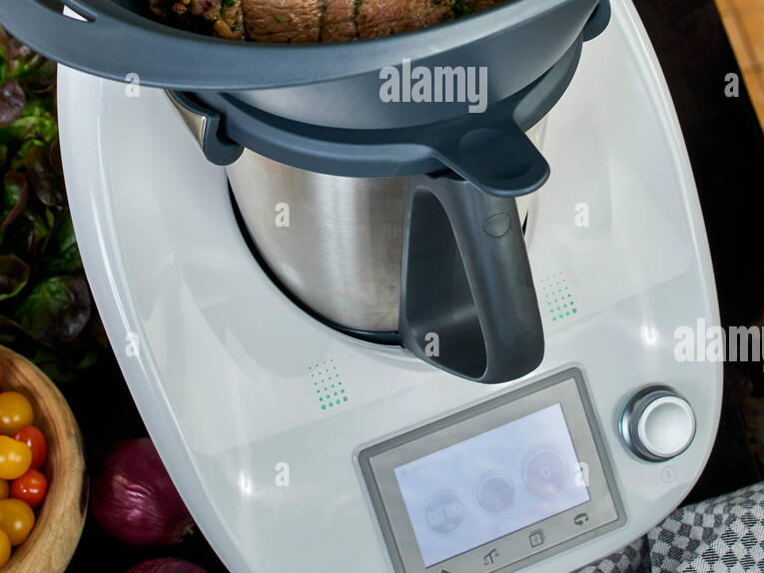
Q: If I'm looking through this camera, how far away is the digital display screen? (Unit: millimeters) Number only.
A: 764
Q: If I'm looking through this camera, how far away is the white food processor base? (Unit: millimeters) Number only.
A: 753
Q: If I'm looking through this camera, how far away is the point at column 358, row 392? (Unit: millimeters) Number only.
A: 748
Q: If I'm looking through this camera, how far away is the point at column 341, row 3? (Unit: millimeters) Number only.
A: 637
Q: If I'm looking through this camera, how far away is the point at column 197, row 350? (Unit: millimeters) Number only.
A: 721
Q: If I'm looking through this camera, how far away is the point at column 326, row 218? (Unit: millimeters) Number only.
A: 697
